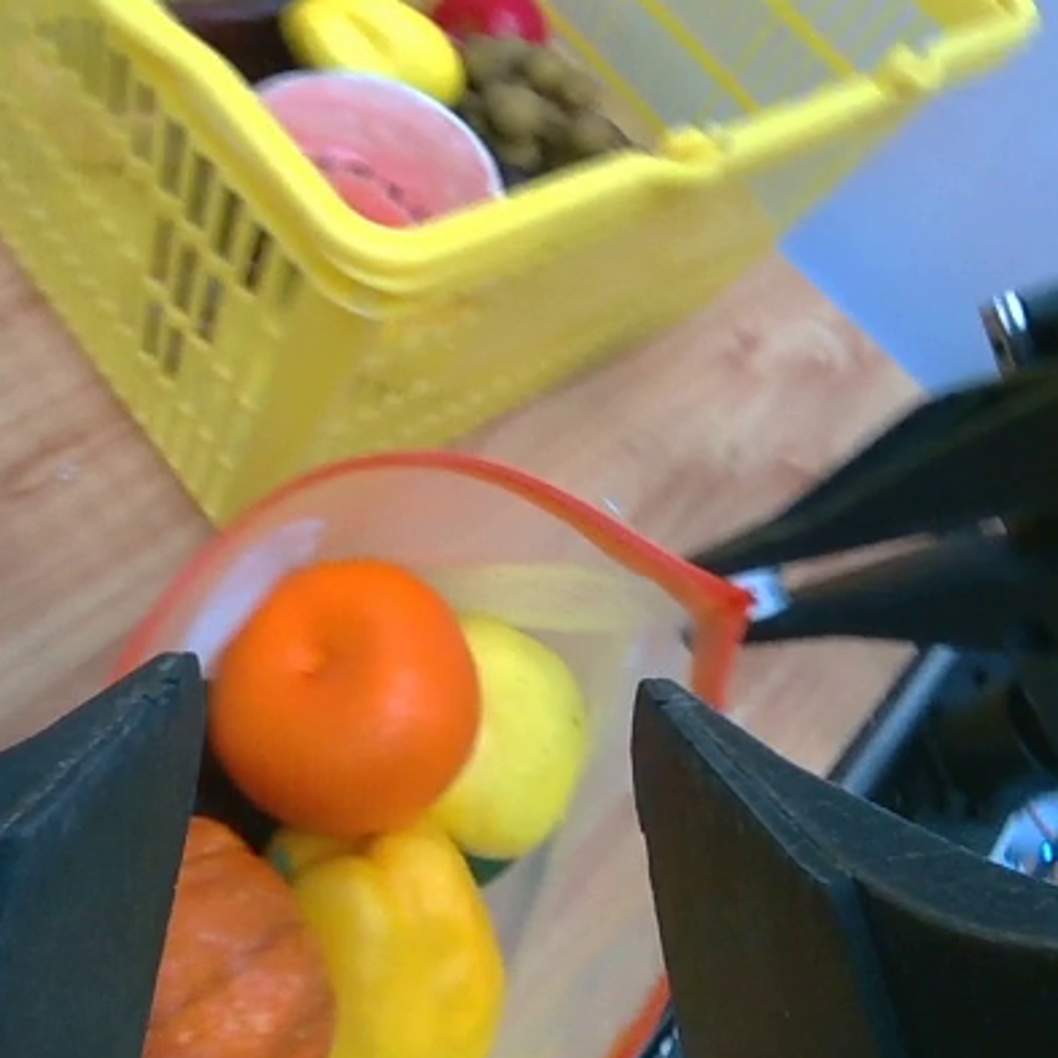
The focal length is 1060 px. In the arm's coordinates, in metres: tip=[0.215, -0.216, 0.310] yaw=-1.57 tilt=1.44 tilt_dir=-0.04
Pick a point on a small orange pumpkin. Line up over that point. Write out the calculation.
Small orange pumpkin: at (243, 1013)
Spot straight below the gripper: (257, 887)
Error right in the image ~ -0.001 m
Error up in the image ~ -0.028 m
Image right, in the arm's axes = (cos(yaw), sin(yaw)) = (cos(-1.57), sin(-1.57)) = (0.001, -1.000)
Image up, in the arm's axes = (-sin(yaw), cos(yaw)) = (1.000, 0.001)
Move = error right * image right + error up * image up = -0.001 * (0.001, -1.000) + (-0.028) * (1.000, 0.001) = (-0.028, 0.001) m
Target = tip + move = (0.215, -0.216) + (-0.028, 0.001) = (0.187, -0.215) m
Length of the move = sqrt((-0.028)**2 + 0.001**2) = 0.028 m
Lined up already (within 0.02 m)? 0.028 >= 0.02, so no
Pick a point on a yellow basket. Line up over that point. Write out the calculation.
Yellow basket: at (278, 335)
Spot straight below the gripper: (257, 887)
Error right in the image ~ -0.011 m
Error up in the image ~ 0.179 m
Image right, in the arm's axes = (cos(yaw), sin(yaw)) = (cos(-1.57), sin(-1.57)) = (0.001, -1.000)
Image up, in the arm's axes = (-sin(yaw), cos(yaw)) = (1.000, 0.001)
Move = error right * image right + error up * image up = -0.011 * (0.001, -1.000) + 0.179 * (1.000, 0.001) = (0.179, 0.011) m
Target = tip + move = (0.215, -0.216) + (0.179, 0.011) = (0.394, -0.205) m
Length of the move = sqrt(0.179**2 + 0.011**2) = 0.179 m
Lined up already (within 0.02 m)? 0.179 >= 0.02, so no
